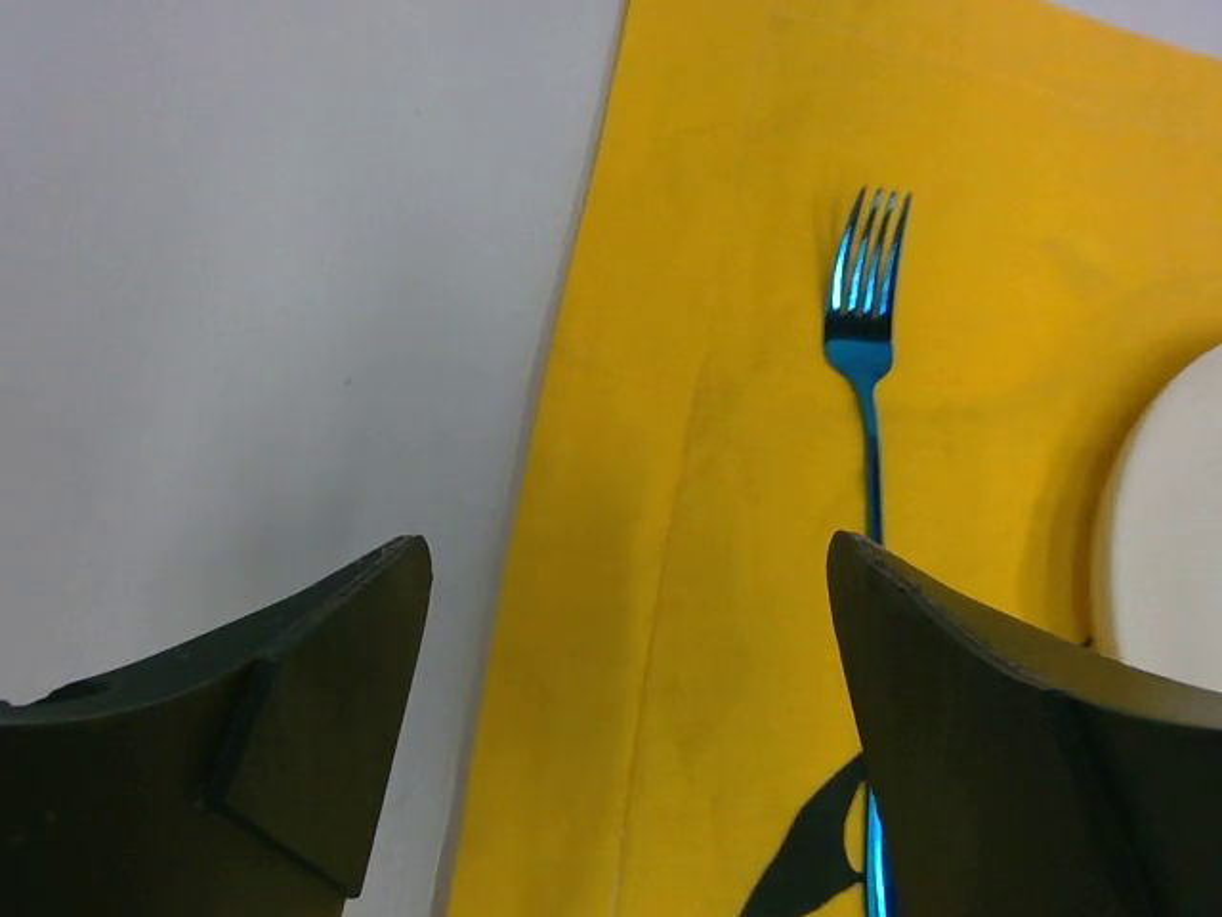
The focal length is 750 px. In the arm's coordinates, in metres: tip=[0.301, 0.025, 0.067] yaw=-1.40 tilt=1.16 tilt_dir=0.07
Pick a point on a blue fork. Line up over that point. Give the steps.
Blue fork: pixel (860, 314)
Spot straight below the gripper: (583, 584)
Gap right in the picture: about 0.087 m
Gap up in the picture: about 0.087 m
Picture right, in the arm's axes = (cos(yaw), sin(yaw)) = (cos(-1.40), sin(-1.40)) = (0.170, -0.985)
Picture up, in the arm's axes = (-sin(yaw), cos(yaw)) = (0.985, 0.170)
Move = gap right * picture right + gap up * picture up = 0.087 * (0.170, -0.985) + 0.087 * (0.985, 0.170) = (0.100, -0.071) m
Goal = tip + move = (0.301, 0.025) + (0.100, -0.071) = (0.401, -0.046) m
Length of the move = sqrt(0.100^2 + (-0.071)^2) = 0.123 m
Lined up before moving (within 0.02 m)? 0.123 >= 0.02, so no
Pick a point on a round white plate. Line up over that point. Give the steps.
Round white plate: pixel (1159, 520)
Spot straight below the gripper: (583, 584)
Gap right in the picture: about 0.188 m
Gap up in the picture: about 0.025 m
Picture right, in the arm's axes = (cos(yaw), sin(yaw)) = (cos(-1.40), sin(-1.40)) = (0.170, -0.985)
Picture up, in the arm's axes = (-sin(yaw), cos(yaw)) = (0.985, 0.170)
Move = gap right * picture right + gap up * picture up = 0.188 * (0.170, -0.985) + 0.025 * (0.985, 0.170) = (0.057, -0.181) m
Goal = tip + move = (0.301, 0.025) + (0.057, -0.181) = (0.358, -0.156) m
Length of the move = sqrt(0.057^2 + (-0.181)^2) = 0.190 m
Lined up before moving (within 0.02 m)? 0.190 >= 0.02, so no
